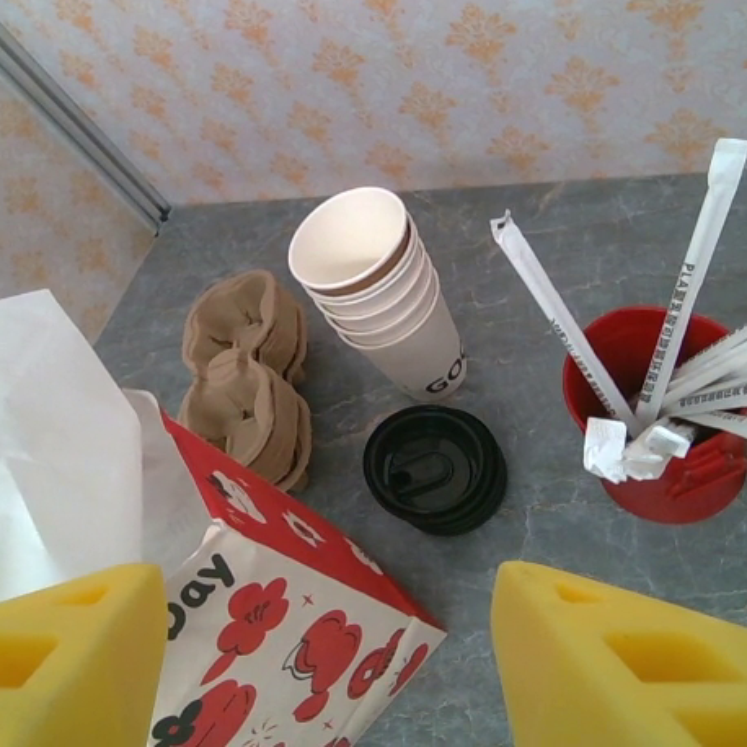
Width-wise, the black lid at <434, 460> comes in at 10.1cm.
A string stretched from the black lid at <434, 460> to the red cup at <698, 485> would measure 17.2cm.
